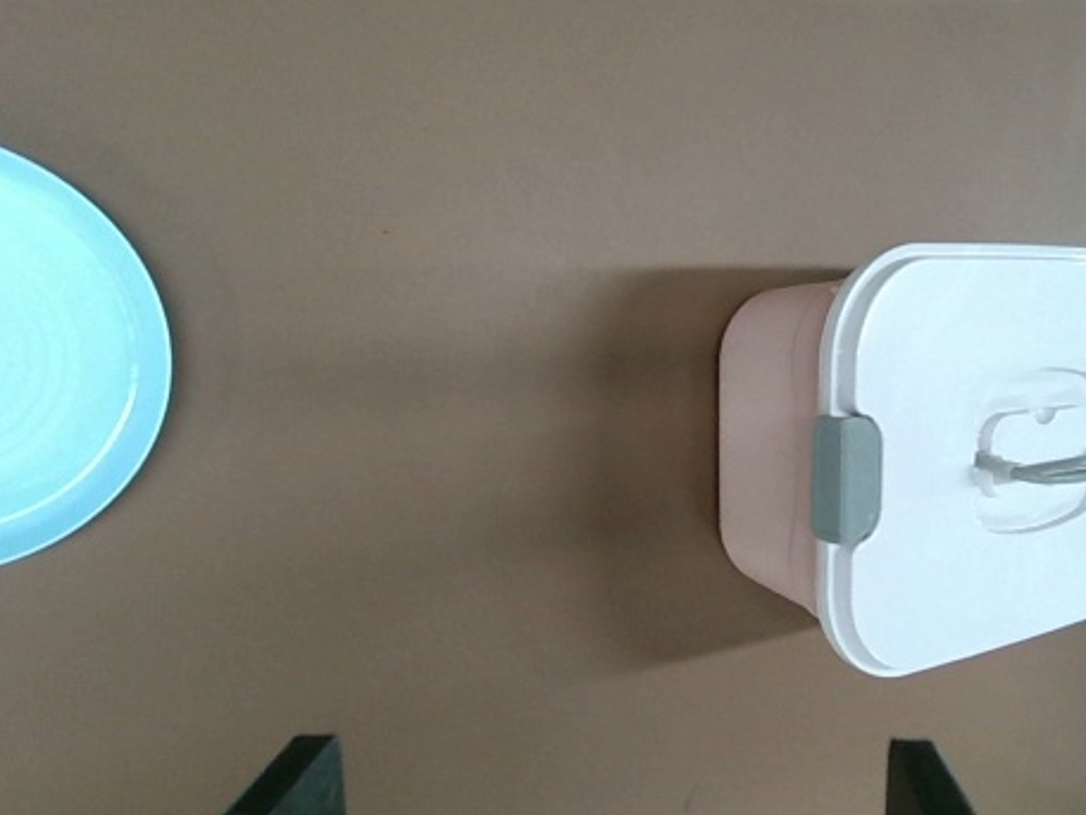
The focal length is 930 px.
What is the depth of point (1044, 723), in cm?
84.6
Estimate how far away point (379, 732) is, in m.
0.513
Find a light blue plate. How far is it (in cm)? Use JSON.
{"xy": [36, 349], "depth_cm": 40.3}
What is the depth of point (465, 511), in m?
0.524
